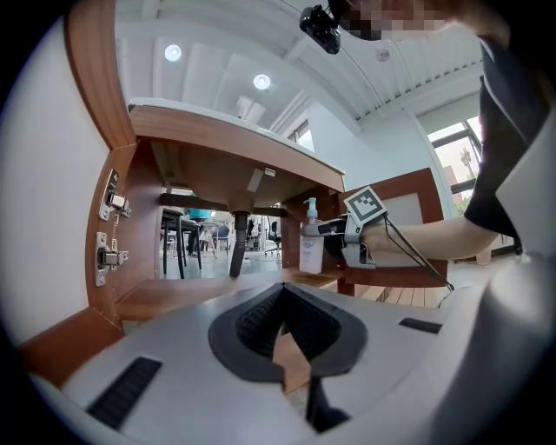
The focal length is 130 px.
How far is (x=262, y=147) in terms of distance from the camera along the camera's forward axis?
0.825 feet

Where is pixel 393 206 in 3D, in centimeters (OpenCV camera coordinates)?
(29.6, -3.1, 27.5)

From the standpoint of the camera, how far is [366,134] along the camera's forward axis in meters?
2.03

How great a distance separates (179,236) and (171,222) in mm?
325

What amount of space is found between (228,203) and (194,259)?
1965mm

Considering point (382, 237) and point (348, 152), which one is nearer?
point (382, 237)

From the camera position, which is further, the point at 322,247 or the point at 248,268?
the point at 248,268

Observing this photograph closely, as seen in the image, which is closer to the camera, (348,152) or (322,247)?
(322,247)

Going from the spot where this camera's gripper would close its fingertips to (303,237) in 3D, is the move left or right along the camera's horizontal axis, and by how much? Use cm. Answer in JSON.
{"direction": "right", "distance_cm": 5.4}

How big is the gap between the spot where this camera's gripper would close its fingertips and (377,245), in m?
0.23

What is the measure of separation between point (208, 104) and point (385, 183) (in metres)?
6.08

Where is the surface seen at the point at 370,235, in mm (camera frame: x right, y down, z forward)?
(185, 36, 235)

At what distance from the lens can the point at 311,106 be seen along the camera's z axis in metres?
3.26

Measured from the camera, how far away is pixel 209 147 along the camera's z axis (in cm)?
18.8

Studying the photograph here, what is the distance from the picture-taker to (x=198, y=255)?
42.30 inches

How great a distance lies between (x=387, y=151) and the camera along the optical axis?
5.736 feet

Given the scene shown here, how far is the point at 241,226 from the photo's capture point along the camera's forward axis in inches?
14.80

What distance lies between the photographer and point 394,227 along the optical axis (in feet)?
0.69

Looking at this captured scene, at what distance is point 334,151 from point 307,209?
2.81 metres

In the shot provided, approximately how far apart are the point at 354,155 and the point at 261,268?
2.64m

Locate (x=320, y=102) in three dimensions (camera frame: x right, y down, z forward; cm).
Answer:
(62.8, -179.4, 159.0)

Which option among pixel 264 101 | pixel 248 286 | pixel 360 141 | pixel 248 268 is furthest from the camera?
pixel 264 101

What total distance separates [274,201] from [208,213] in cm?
257.8

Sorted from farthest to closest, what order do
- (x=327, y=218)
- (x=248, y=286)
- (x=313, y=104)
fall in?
(x=313, y=104) > (x=327, y=218) > (x=248, y=286)

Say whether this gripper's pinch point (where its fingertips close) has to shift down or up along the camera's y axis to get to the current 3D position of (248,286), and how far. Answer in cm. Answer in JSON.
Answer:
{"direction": "down", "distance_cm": 11.8}

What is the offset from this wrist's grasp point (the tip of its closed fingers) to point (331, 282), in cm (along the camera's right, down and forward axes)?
(12.5, 11.3, 19.4)

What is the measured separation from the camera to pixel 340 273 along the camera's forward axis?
36.9cm
